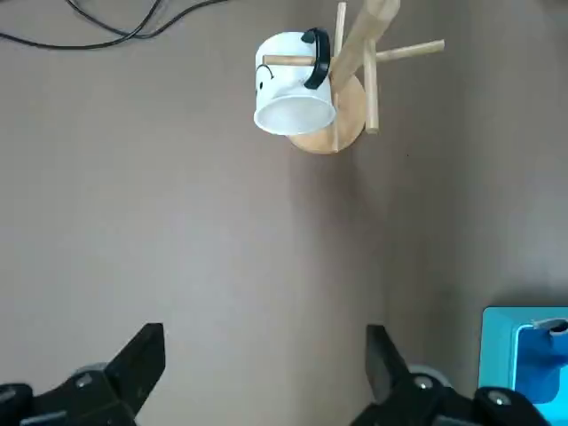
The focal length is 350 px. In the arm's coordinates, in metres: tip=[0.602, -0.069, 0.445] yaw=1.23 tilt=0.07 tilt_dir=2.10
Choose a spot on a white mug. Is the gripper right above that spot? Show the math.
White mug: pixel (295, 106)
Spot straight below the gripper: (273, 228)
Error right in the picture ≈ 0.027 m
Error up in the picture ≈ 0.158 m
Picture right, in the arm's axes = (cos(yaw), sin(yaw)) = (cos(1.23), sin(1.23)) = (0.334, 0.942)
Picture up, in the arm's axes = (-sin(yaw), cos(yaw)) = (-0.942, 0.334)
Move = error right × picture right + error up × picture up = 0.027 × (0.334, 0.942) + 0.158 × (-0.942, 0.334) = (-0.140, 0.078) m
New position = tip + move = (0.602, -0.069) + (-0.140, 0.078) = (0.462, 0.009) m
Length of the move = √((-0.140)² + 0.078²) = 0.160 m
Lined up (within 0.02 m)? 0.160 ≥ 0.02, so no
